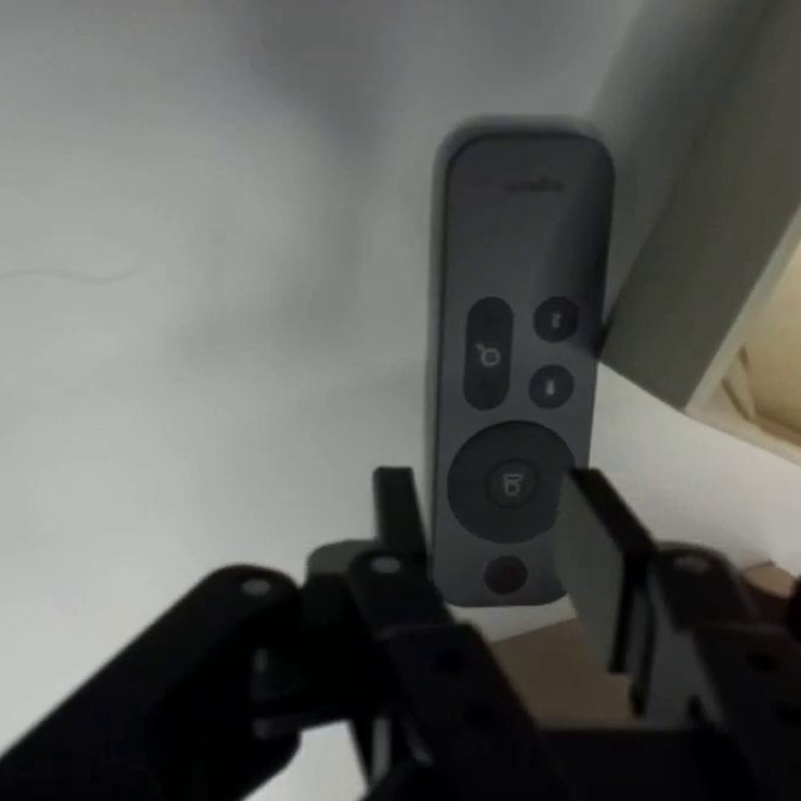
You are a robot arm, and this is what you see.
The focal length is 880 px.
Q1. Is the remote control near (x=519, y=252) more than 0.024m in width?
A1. Yes

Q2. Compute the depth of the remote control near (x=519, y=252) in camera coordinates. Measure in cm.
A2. 24.0cm

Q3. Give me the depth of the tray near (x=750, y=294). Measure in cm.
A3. 19.2cm

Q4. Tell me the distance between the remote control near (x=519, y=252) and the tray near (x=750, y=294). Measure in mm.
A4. 65mm

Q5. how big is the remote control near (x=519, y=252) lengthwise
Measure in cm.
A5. 14.3cm

